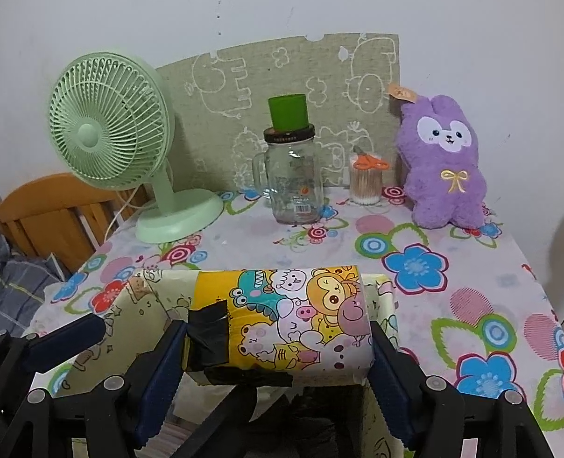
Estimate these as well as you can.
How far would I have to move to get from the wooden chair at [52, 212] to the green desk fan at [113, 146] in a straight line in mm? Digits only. 624
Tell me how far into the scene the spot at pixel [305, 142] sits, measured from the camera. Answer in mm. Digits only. 377
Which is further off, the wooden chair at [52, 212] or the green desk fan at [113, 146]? wooden chair
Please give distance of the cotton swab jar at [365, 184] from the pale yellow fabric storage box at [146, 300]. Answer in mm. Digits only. 364
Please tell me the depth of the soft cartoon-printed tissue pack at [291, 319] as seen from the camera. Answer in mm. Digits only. 107
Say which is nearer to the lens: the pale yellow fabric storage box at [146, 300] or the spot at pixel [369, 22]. pale yellow fabric storage box at [146, 300]
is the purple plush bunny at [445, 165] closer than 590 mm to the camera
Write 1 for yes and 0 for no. 1
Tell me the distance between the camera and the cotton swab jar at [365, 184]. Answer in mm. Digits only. 447
